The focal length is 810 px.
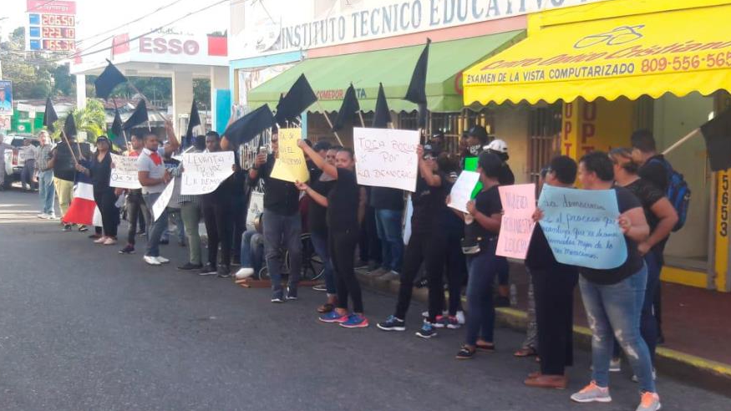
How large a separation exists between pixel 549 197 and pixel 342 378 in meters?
2.05

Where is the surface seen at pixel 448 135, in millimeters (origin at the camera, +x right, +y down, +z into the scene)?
(1271, -1072, 12453)

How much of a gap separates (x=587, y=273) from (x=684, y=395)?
135 cm

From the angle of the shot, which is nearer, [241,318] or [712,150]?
[712,150]

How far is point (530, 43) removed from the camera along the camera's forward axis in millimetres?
9546

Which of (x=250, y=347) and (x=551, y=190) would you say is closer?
(x=551, y=190)

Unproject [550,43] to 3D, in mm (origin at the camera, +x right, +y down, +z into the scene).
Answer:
(2072, -1814, 9093)

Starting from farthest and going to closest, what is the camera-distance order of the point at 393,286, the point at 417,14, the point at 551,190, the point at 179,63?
the point at 179,63, the point at 417,14, the point at 393,286, the point at 551,190

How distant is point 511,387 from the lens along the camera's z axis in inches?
234

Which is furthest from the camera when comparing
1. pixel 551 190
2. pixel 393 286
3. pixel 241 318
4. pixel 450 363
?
pixel 393 286

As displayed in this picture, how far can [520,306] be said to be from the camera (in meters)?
8.19

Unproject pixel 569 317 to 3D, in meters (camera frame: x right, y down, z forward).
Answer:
(1.48, 0.82, 5.89)

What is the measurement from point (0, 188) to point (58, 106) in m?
32.5

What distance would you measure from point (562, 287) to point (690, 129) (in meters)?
4.59

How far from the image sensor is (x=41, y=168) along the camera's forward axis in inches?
653

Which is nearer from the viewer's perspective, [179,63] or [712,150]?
[712,150]

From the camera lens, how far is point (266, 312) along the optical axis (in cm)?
844

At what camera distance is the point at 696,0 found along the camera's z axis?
7.97 m

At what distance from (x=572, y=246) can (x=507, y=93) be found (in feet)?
11.4

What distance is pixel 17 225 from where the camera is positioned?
15.9m

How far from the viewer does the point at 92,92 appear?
74414 mm

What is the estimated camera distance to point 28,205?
2056 cm

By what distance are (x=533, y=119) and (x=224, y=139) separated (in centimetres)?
414
